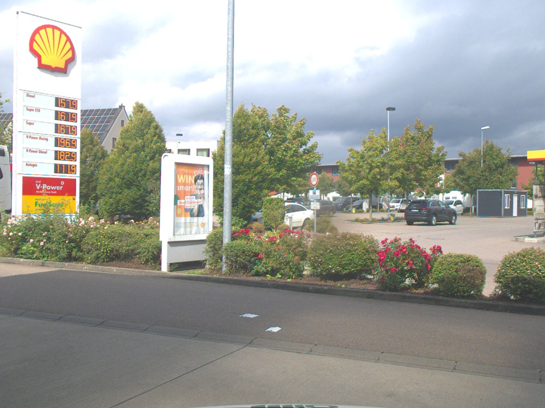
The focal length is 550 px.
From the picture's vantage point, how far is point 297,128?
102ft

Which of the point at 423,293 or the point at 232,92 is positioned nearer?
the point at 423,293

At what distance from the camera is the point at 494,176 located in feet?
180

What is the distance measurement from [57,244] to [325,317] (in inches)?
355

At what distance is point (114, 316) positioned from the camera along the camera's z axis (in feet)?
25.2

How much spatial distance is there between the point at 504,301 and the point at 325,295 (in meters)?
2.84

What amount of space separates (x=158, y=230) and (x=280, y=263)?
457cm

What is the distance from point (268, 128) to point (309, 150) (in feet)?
9.79

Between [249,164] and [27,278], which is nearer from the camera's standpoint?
[27,278]

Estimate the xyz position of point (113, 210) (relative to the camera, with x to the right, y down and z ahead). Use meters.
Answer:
(-9.55, 0.40, 32.99)

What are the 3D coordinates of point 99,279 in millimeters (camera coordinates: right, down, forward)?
(-3623, 1508, 11506)

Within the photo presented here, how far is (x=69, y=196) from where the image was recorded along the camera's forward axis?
17.7 meters

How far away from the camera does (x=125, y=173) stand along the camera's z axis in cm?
3173

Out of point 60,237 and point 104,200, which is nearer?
point 60,237

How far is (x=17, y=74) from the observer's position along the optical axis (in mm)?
16673

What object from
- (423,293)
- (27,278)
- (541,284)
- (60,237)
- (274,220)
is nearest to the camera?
(541,284)

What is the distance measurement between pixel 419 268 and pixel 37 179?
12476mm

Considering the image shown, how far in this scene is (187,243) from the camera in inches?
524

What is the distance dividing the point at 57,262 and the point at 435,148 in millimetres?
34618

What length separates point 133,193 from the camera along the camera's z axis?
31841mm

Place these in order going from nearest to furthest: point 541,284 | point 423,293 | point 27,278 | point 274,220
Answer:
point 541,284, point 423,293, point 27,278, point 274,220

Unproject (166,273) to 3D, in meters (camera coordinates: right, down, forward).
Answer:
(-2.27, 1.42, 11.73)

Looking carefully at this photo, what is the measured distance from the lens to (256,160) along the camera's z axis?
2645 cm
